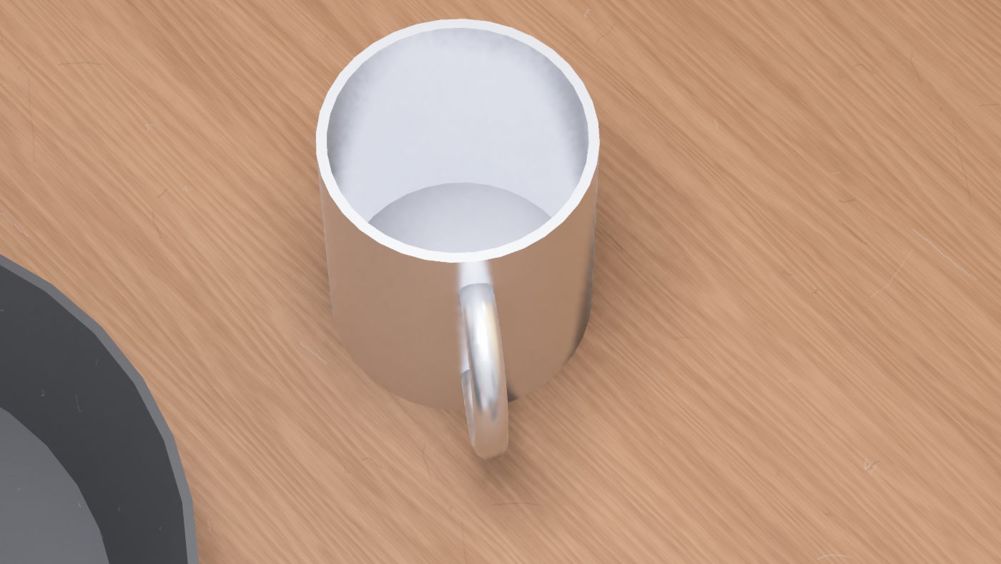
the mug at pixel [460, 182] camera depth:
102.8 cm.
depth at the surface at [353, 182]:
99.1 cm.
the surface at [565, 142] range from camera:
97.4 cm.
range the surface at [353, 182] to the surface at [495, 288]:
8.1 cm.
